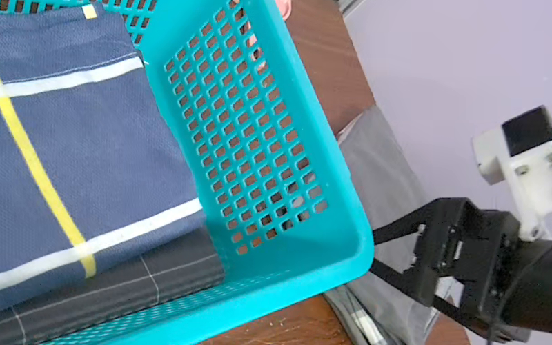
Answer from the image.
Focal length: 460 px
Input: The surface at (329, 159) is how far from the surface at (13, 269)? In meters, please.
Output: Estimated: 0.217 meters.
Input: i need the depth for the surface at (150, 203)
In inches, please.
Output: Looks like 12.4 inches.
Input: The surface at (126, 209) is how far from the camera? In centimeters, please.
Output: Close to 30.0 centimeters.
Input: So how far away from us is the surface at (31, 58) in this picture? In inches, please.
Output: Somewhere near 11.5 inches.
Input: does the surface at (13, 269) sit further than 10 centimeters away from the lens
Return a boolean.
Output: True
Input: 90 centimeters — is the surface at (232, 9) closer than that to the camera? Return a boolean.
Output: True
